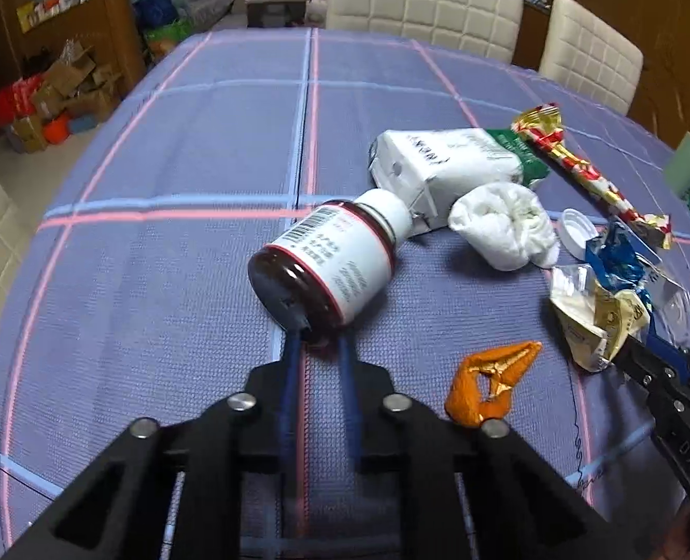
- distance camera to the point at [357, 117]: 23 centimeters
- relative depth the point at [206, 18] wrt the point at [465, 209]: 216 centimeters
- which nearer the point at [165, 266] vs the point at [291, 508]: the point at [291, 508]
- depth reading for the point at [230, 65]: 27 centimeters
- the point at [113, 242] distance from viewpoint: 15 centimeters
